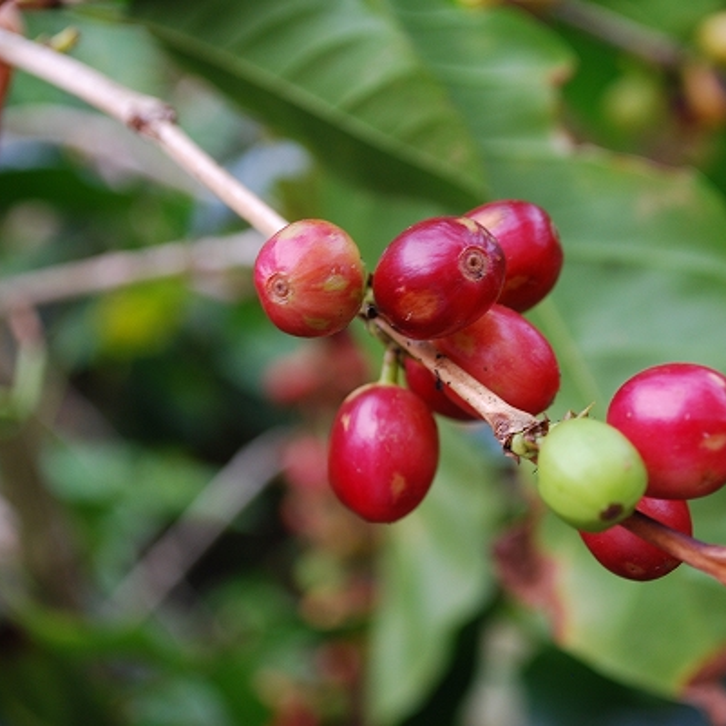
Measure the width of the green coffee cherry at [591, 475] from the image. A rough figure will do.
=> 1 centimetre.
Give me the depth of the cluster of coffee cherries at [520, 368]. A rough figure will do.
=> 15 centimetres.
